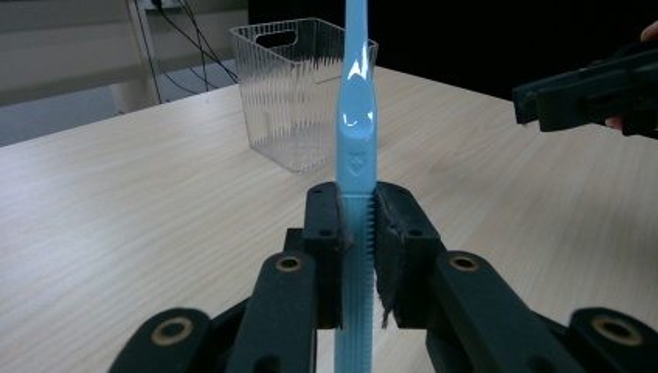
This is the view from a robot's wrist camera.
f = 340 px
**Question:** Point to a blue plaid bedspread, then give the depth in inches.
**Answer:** No blue plaid bedspread in view.

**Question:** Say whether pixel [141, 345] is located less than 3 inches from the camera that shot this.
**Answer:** Yes.

